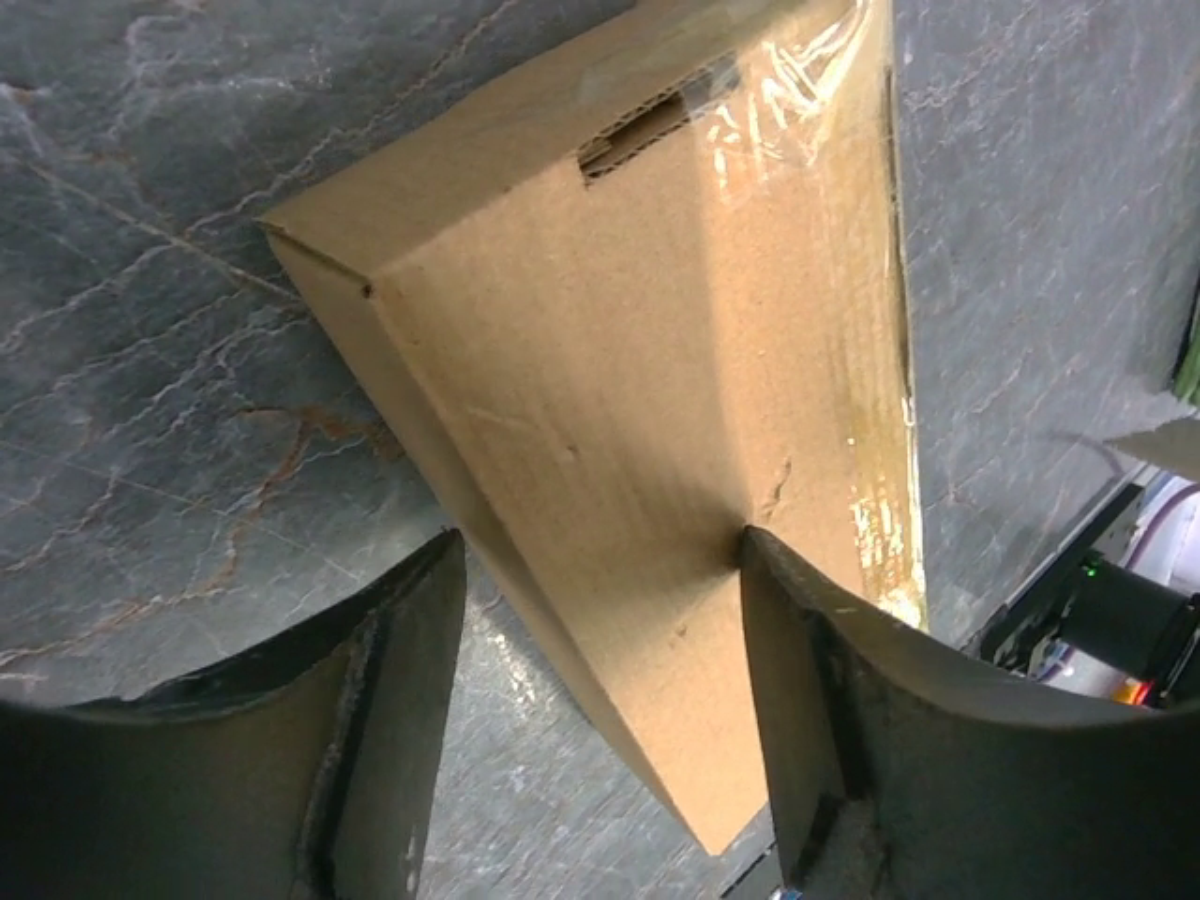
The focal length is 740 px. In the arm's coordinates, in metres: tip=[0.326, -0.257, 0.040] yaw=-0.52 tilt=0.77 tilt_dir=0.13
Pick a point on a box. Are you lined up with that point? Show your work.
Box: at (610, 291)
Where the gripper would land if lowered straight down: (600, 547)
Gap right in the image ≈ -0.015 m
Gap up in the image ≈ 0.058 m
Image right, in the arm's axes = (cos(yaw), sin(yaw)) = (cos(-0.52), sin(-0.52)) = (0.868, -0.497)
Image up, in the arm's axes = (-sin(yaw), cos(yaw)) = (0.497, 0.868)
Move = gap right * image right + gap up * image up = -0.015 * (0.868, -0.497) + 0.058 * (0.497, 0.868) = (0.016, 0.058) m
Target = tip + move = (0.326, -0.257) + (0.016, 0.058) = (0.342, -0.199) m
Length of the move = sqrt(0.016^2 + 0.058^2) = 0.060 m
Lined up (within 0.02 m)? 0.060 >= 0.02, so no
